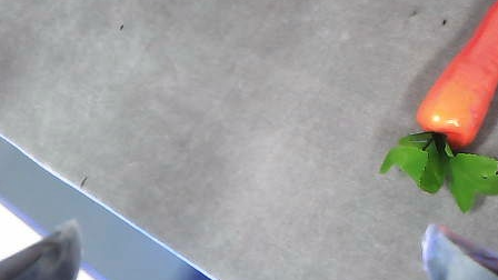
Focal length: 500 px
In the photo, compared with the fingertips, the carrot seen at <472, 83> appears higher.
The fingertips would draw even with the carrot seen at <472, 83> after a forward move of 20.3 centimetres.
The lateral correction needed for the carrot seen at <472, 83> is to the right.
